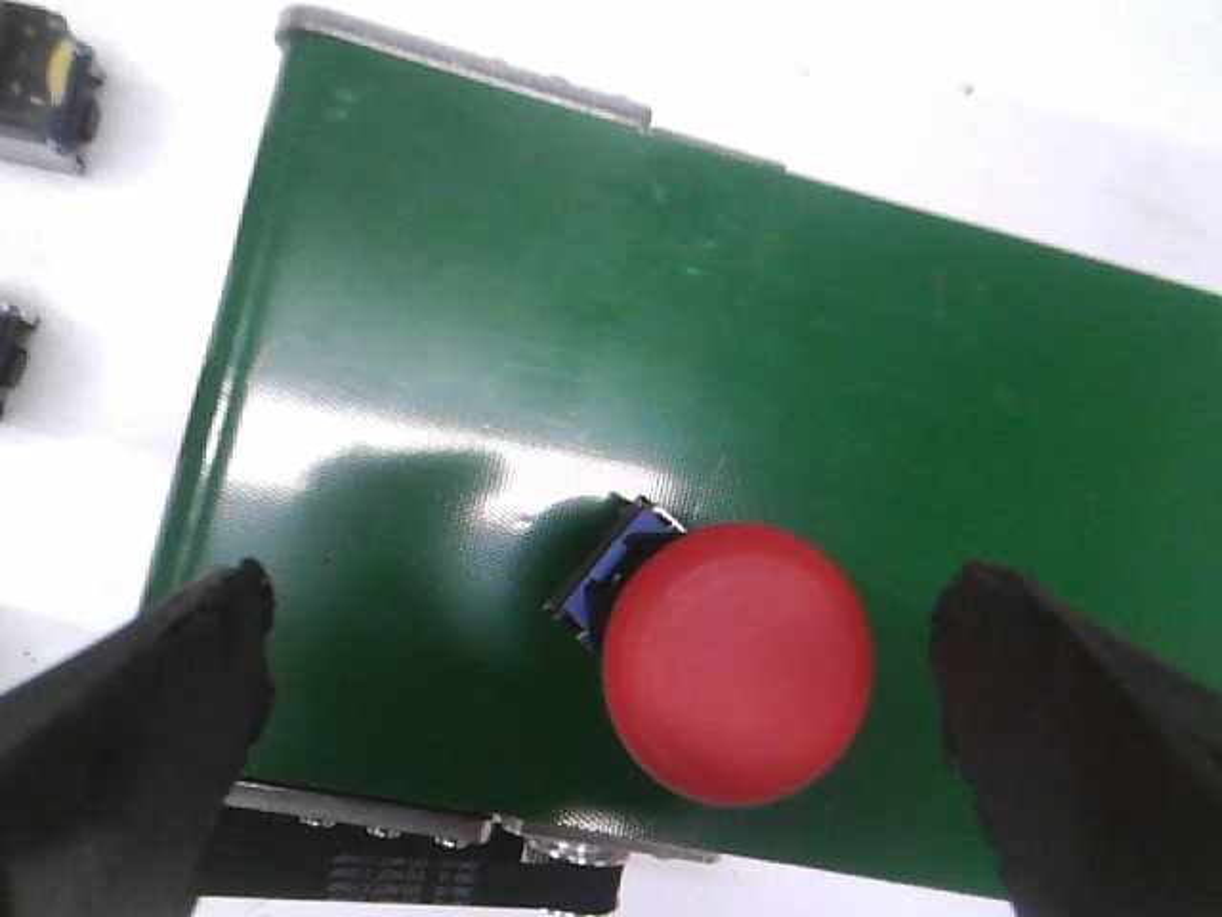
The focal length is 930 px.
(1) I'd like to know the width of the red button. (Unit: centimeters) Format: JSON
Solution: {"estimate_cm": 4.0}
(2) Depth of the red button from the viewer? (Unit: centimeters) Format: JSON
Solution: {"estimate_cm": 13.5}
